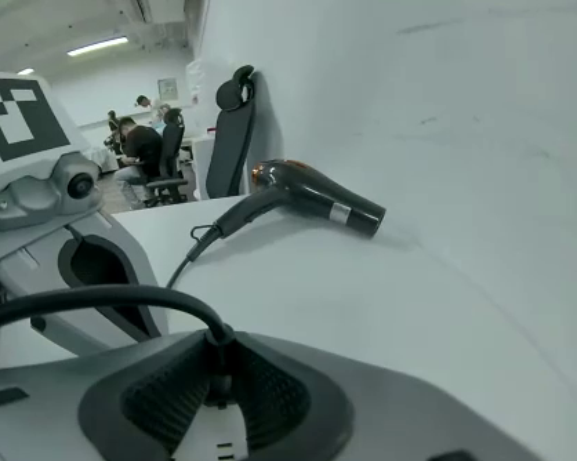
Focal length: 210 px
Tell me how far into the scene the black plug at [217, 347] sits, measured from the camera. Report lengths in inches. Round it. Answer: approx. 4 in
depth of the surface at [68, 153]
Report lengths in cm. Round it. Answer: approx. 7 cm
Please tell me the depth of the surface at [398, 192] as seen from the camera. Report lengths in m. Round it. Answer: approx. 0.34 m
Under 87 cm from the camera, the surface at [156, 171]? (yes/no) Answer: no
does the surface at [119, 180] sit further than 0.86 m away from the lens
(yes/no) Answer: yes
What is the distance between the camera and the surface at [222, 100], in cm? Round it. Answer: approx. 88 cm
